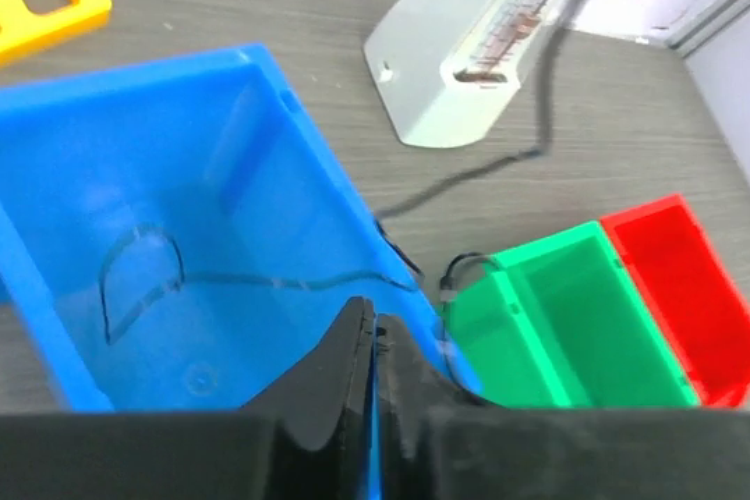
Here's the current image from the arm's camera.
### Please state whether the blue bin @ (148,199) is down or up from the bright green plastic bin @ (551,325) in the image frame.
Up

### Say right or left: where is the blue bin @ (148,199) relative to the gripper jaws in the photo?
Left

### Which way must the bright green plastic bin @ (551,325) move to reach the blue bin @ (148,199), left or right?
Left

### Is 300mm of forward travel enough to carry the fingertips beyond the point where they line up with the bright green plastic bin @ (551,325)?
Yes

